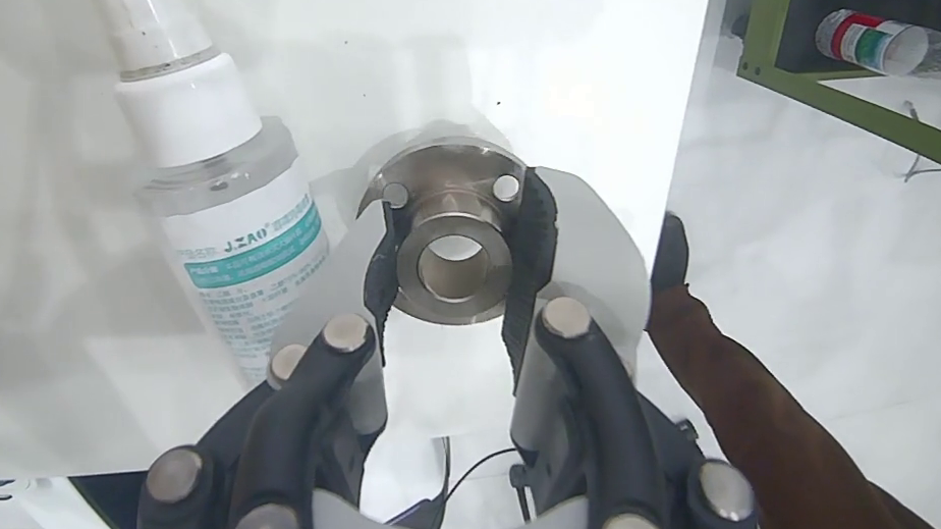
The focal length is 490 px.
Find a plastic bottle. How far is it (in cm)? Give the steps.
Pixel: (885, 45)
Edges: (884, 75), (897, 21)
Size in pixels = √((897 - 884)² + (75 - 21)²) = 56 px
True size ≈ 6.7 cm
Depth = focal length · true size / size in pixels = 490 · 6.7 / 56 = 58.6 cm
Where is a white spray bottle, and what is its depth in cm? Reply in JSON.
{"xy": [221, 171], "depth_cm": 10.8}
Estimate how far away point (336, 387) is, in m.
0.079
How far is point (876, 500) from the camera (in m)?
0.497
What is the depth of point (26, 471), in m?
0.196
